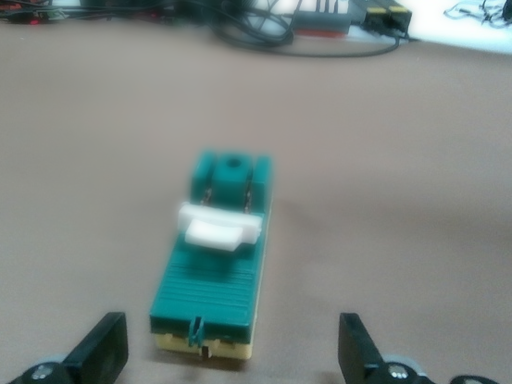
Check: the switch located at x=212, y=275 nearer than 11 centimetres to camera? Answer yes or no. no
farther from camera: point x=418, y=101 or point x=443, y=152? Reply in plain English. Point x=418, y=101 is deeper.
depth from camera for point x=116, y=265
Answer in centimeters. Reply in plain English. Looks like 20.5 centimetres.
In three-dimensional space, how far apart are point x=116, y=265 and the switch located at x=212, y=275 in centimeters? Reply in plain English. Close to 7.4 centimetres.
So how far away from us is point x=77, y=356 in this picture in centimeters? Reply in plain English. About 11.5 centimetres from the camera.
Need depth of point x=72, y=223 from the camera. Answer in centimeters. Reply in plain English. Approximately 23.1 centimetres.
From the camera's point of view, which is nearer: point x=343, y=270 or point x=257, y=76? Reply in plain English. Point x=343, y=270, by the look of it.
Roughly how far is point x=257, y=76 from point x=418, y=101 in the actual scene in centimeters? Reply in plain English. 18.5 centimetres
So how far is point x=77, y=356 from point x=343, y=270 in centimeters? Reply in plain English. Best guess: 14.0 centimetres.
